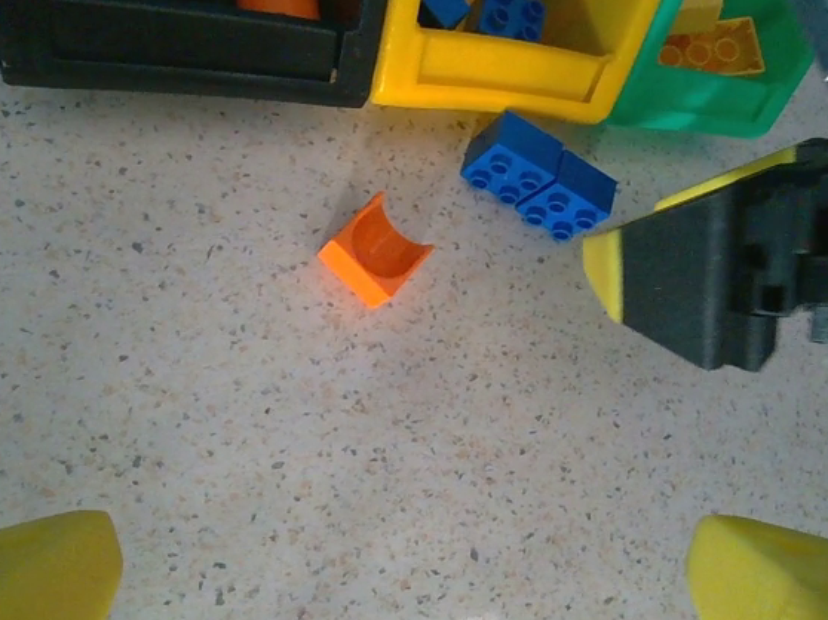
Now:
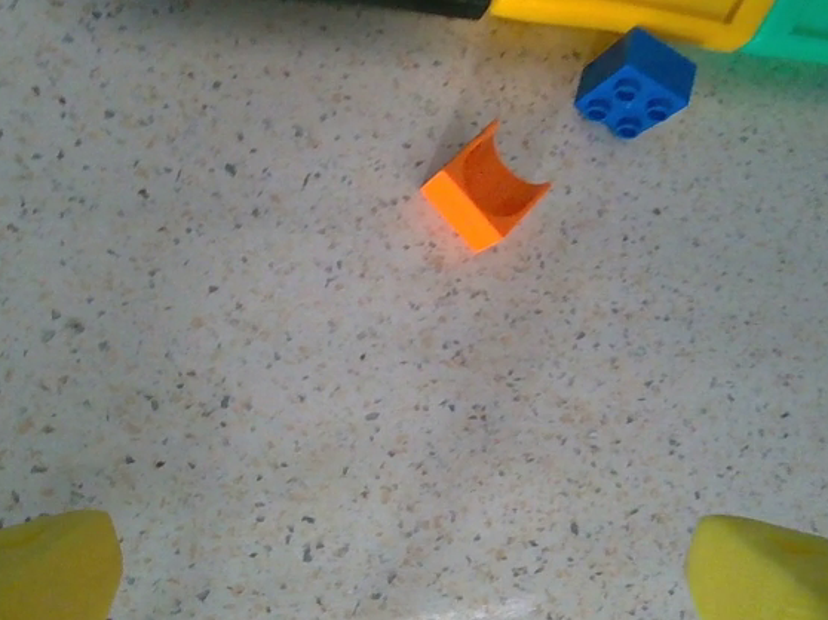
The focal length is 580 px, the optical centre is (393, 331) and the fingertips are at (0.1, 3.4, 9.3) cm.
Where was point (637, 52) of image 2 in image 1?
[507, 133]
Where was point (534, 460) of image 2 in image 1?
[434, 495]
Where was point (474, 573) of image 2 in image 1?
[380, 604]
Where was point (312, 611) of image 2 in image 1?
out of view
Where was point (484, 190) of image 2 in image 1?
[376, 252]
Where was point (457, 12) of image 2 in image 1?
[341, 103]
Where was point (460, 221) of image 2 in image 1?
[356, 281]
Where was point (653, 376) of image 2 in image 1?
[543, 410]
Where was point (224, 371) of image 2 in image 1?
[135, 433]
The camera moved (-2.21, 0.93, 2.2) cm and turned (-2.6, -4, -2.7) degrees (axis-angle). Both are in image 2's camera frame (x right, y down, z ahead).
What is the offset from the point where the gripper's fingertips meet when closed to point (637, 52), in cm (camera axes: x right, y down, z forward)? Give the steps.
Same point in image 1: (507, 133)
Lens distortion: small
Corrected for the turn = (507, 133) rotated by (2.6, 4, 2.7) degrees = (562, 106)
Parallax in x = 562 - 637 = -75 px
Pixels from centre = 562 - 393 = 169 px
Depth = (focal length * move right - pixels from centre * move ahead) / parallax = (580 * (-2.21) - 169 * 2.2) / (-75) = (-1281.8 - 371.8) / (-75) = -1653.6 / (-75) = 22.0 cm
Right of the camera ≈ 9.4 cm
Down from the camera ≈ -10.7 cm
From the fingertips = (right, down, depth) - fingertips = (9.4, -10.7, 22.0) - (0.1, 3.4, 9.3) = (9.3, -14.1, 12.7) cm
Between the fingers? no
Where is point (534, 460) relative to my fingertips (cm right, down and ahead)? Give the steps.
Same point in image 1: (434, 495)
Lens distortion: small
Corrected for the turn = (434, 495) rotated by (2.6, 4, 2.7) degrees = (467, 471)
Parallax in x = 467 - 534 = -67 px
Pixels from centre = 467 - 393 = 74 px
Depth = (focal length * move right - pixels from centre * move ahead) / parallax = (580 * (-2.21) - 74 * 2.2) / (-67) = (-1281.8 - 162.8) / (-67) = -1444.6 / (-67) = 21.6 cm
Right of the camera = (x - centre x) * depth / focal length = (534 - 393) * 21.6 / 580 = 5.3 cm
Down from the camera = (y - centre y) * depth / focal length = (460 - 331) * 21.6 / 580 = 4.8 cm
From the fingertips = (right, down, depth) - fingertips = (5.3, 4.8, 21.6) - (0.1, 3.4, 9.3) = (5.2, 1.4, 12.3) cm
Between the fingers? no
